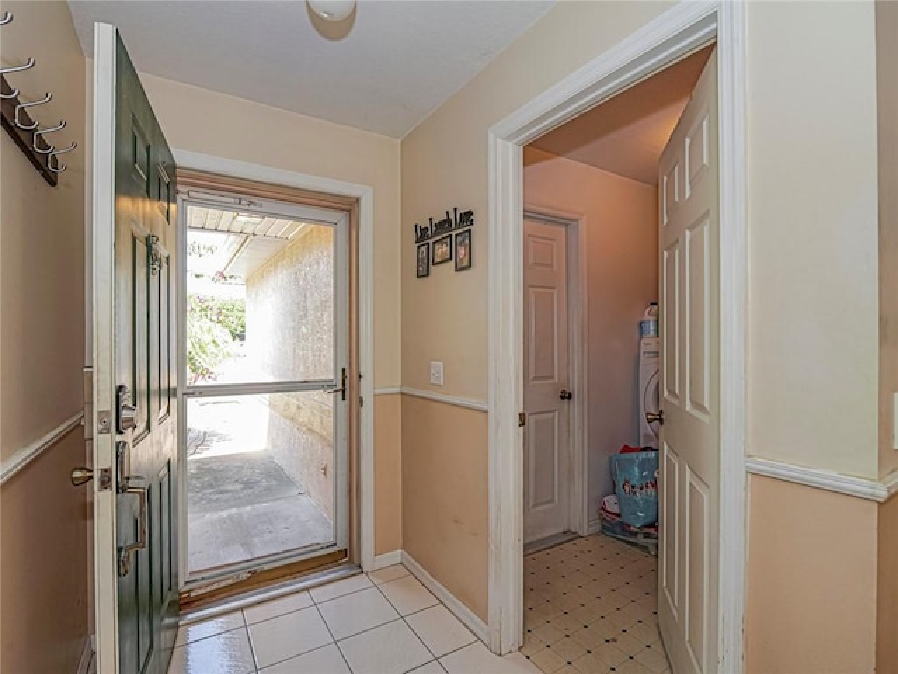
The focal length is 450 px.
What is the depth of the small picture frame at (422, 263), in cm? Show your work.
Edge pixels: (423, 243), (423, 278)
Physical size ≈ 18.2 cm
Size in pixels = 278 - 243 = 35 px
Distance from the camera = focal length · physical size / size in pixels = 450 · 18.2 / 35 = 234.0 cm
